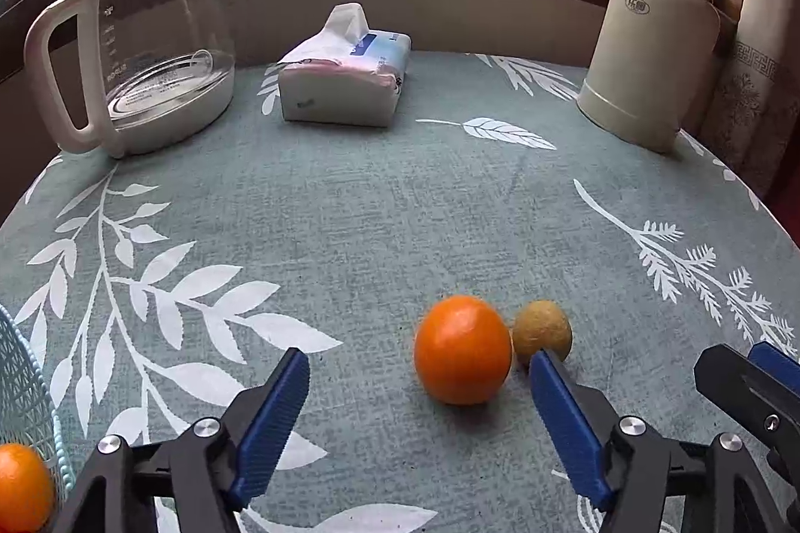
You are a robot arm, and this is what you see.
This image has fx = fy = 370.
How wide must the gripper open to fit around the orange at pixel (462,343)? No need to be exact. Roughly 4 cm
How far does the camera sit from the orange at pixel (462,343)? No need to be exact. Roughly 13 cm
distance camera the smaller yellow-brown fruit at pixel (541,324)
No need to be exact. Roughly 14 cm
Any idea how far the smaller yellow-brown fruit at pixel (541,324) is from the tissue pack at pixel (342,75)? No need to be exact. Roughly 22 cm
